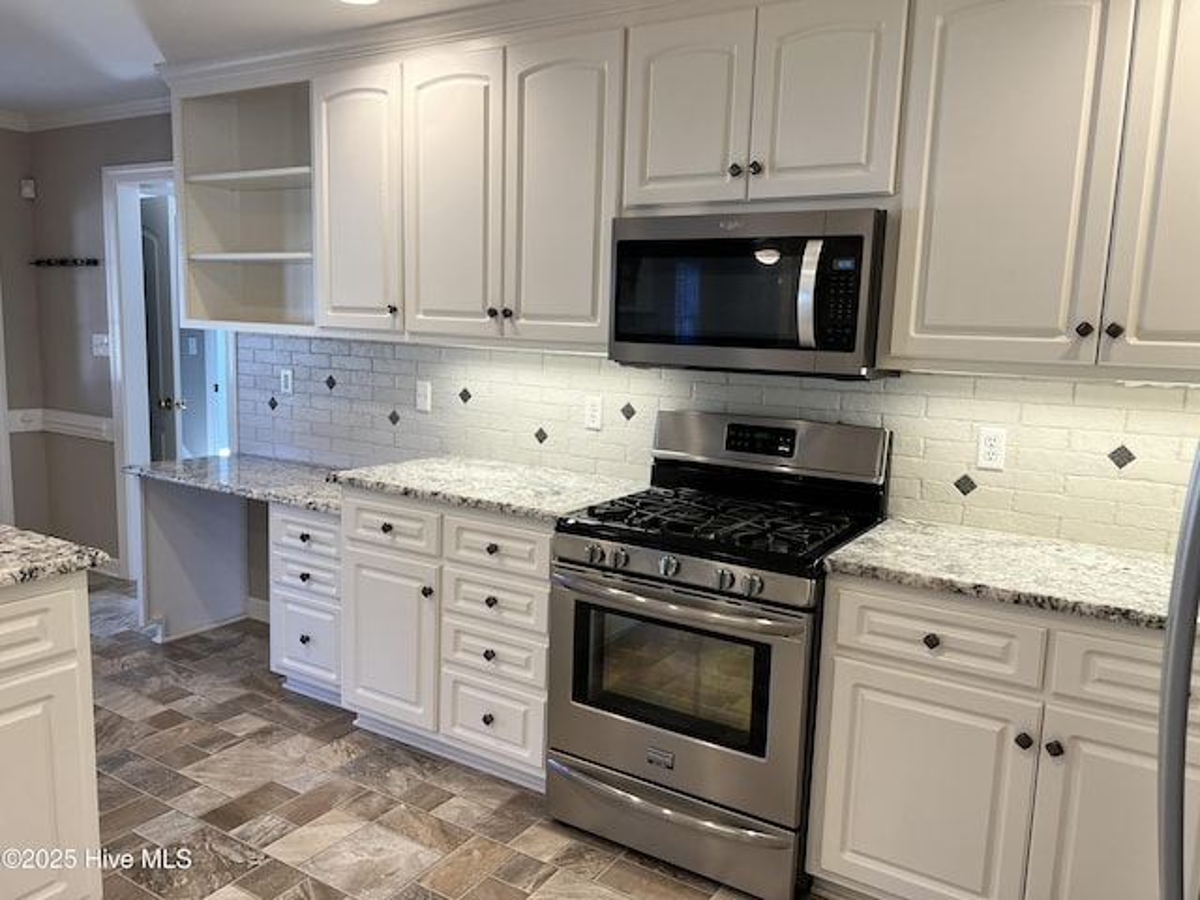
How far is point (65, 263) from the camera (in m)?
4.691
